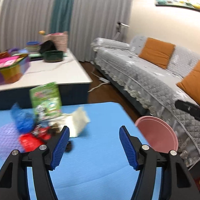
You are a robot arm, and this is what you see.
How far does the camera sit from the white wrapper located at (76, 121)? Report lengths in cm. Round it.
About 30 cm.
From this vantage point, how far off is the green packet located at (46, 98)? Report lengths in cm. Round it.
About 31 cm.
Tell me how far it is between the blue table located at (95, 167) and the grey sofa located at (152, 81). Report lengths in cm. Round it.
About 70 cm.
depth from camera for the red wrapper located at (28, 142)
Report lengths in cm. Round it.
About 19 cm.
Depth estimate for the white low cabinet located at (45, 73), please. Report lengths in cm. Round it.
About 39 cm.
